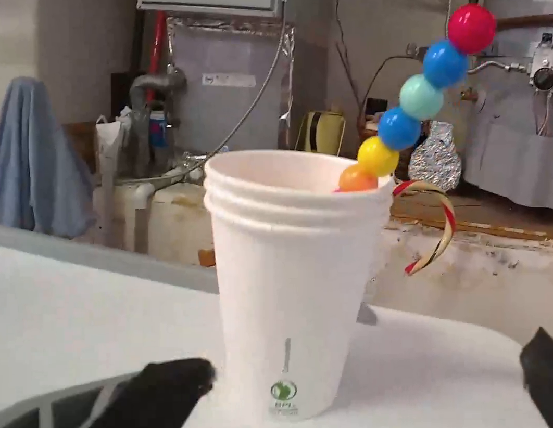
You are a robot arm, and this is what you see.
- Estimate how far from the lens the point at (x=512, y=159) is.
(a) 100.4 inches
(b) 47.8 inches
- b
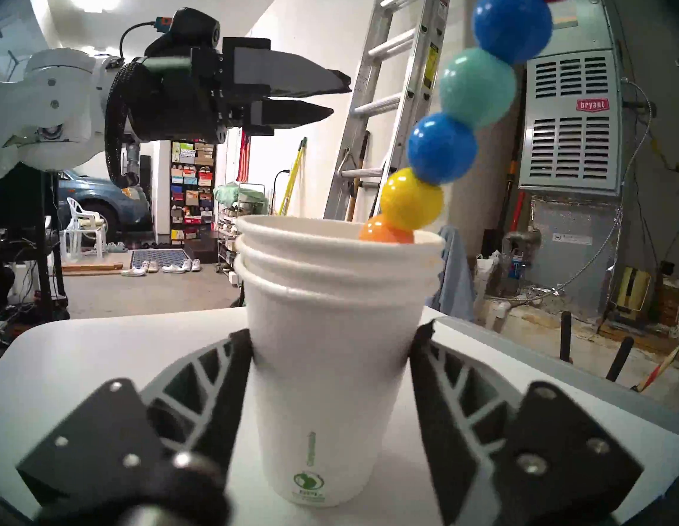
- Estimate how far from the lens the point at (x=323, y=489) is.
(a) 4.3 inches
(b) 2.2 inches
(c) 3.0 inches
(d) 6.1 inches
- a
